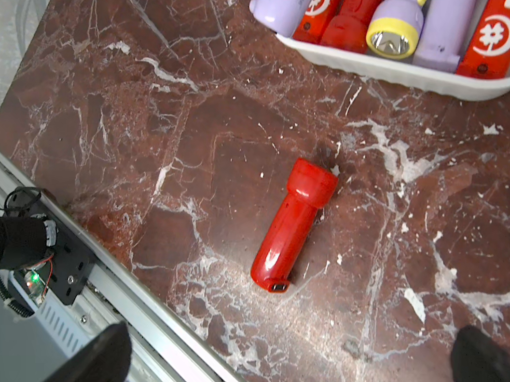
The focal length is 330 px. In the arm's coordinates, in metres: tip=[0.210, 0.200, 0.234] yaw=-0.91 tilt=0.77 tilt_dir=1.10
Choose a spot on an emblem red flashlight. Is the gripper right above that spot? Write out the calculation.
Emblem red flashlight: pixel (313, 182)
Where the gripper would land: (383, 267)
Gap right in the picture ≈ -0.053 m
Gap up in the picture ≈ 0.070 m
Picture right, in the arm's axes = (cos(yaw), sin(yaw)) = (cos(-0.91), sin(-0.91)) = (0.614, -0.790)
Picture up, in the arm's axes = (-sin(yaw), cos(yaw)) = (0.790, 0.614)
Move = gap right · picture right + gap up · picture up = -0.053 · (0.614, -0.790) + 0.070 · (0.790, 0.614) = (0.023, 0.085) m
Target = tip + move = (0.210, 0.200) + (0.023, 0.085) = (0.233, 0.285) m
Distance to move = √(0.023² + 0.085²) = 0.088 m
Lined up (within 0.02 m)? 0.088 ≥ 0.02, so no
